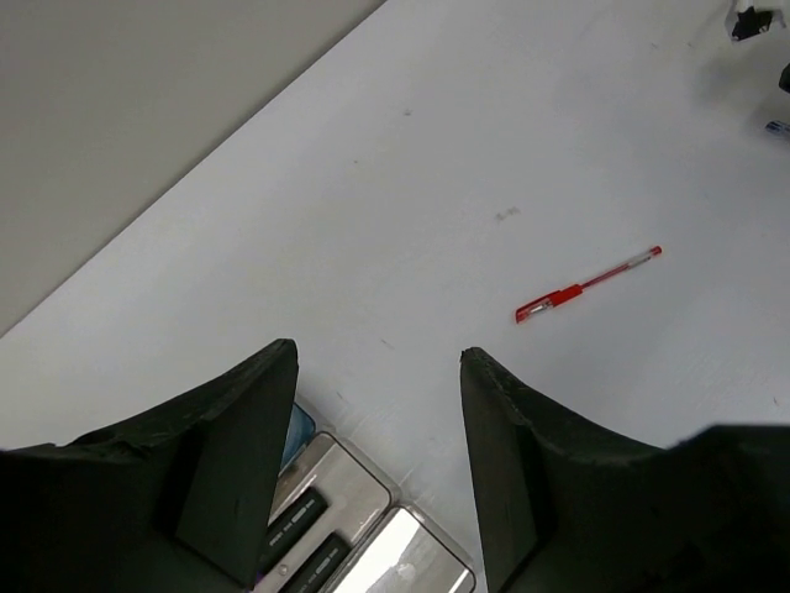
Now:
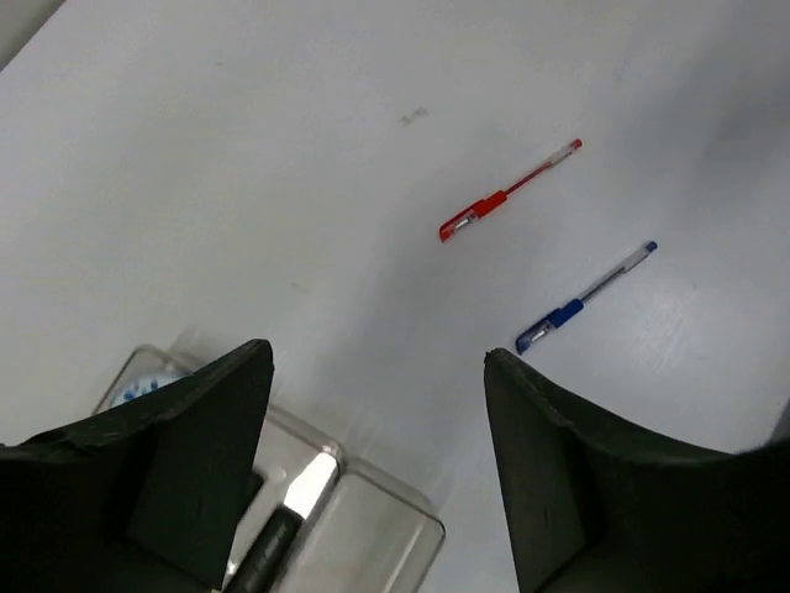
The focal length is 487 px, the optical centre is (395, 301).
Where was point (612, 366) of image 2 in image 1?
hidden
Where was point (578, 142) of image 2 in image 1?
[657, 249]
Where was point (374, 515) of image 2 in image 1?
[418, 560]
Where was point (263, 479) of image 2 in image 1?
[327, 505]
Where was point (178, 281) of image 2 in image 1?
[293, 324]
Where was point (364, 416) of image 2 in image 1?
[424, 466]
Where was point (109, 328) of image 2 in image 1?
[235, 353]
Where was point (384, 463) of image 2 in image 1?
[434, 513]
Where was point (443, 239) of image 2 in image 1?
[518, 320]
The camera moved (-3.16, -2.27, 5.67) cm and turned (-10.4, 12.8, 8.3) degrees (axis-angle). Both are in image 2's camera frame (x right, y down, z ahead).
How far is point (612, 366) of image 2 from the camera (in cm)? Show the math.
Match in image 1: hidden, so can't triangulate
Depth by eye ≈ 38.6 cm
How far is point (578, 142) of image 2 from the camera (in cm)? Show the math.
Match in image 1: (657, 249)
Lens distortion: small
With the camera's turn undone = (657, 249) rotated by (10.4, -12.8, -8.3) degrees = (522, 137)
Disparity in x = 522 − 578 = -56 px
Pixels from centre = 522 − 395 = 127 px
Depth = (focal length × move right − pixels from centre × move ahead) ÷ disparity = (487 × (-3.16) − 127 × 5.67) ÷ (-56) = (-1538.92 − 720.09) ÷ (-56) = -2259.01 ÷ (-56) = 40.3 cm
